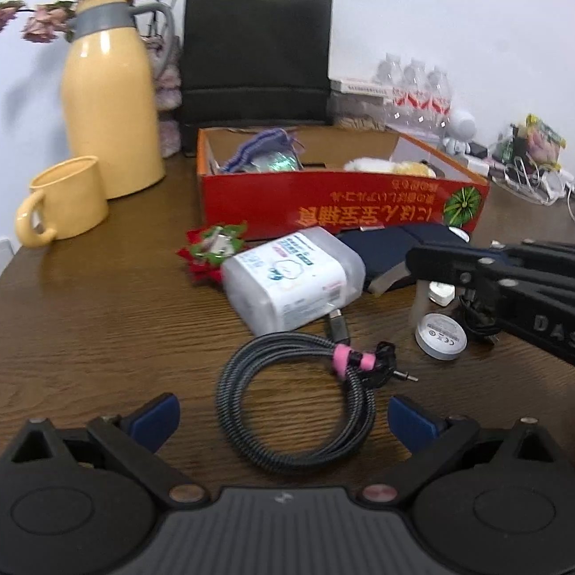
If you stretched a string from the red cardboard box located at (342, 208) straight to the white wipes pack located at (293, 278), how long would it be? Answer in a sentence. Going straight from the red cardboard box located at (342, 208) to the white wipes pack located at (293, 278) covers 13.9 cm.
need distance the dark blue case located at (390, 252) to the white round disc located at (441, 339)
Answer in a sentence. A string stretched from the dark blue case located at (390, 252) to the white round disc located at (441, 339) would measure 8.7 cm.
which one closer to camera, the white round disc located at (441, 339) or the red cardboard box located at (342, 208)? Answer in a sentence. In the comparison between the white round disc located at (441, 339) and the red cardboard box located at (342, 208), the closer to the camera is the white round disc.
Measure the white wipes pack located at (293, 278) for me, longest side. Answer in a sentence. The estimated length of the white wipes pack located at (293, 278) is 9.6 cm.
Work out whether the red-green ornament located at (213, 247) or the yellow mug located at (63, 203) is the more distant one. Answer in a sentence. Of the pair the red-green ornament located at (213, 247) and the yellow mug located at (63, 203), the one farther out is the yellow mug.
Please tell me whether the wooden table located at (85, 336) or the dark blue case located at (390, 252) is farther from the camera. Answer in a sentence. In terms of distance to the camera, between the wooden table located at (85, 336) and the dark blue case located at (390, 252) the larger belongs to the dark blue case.
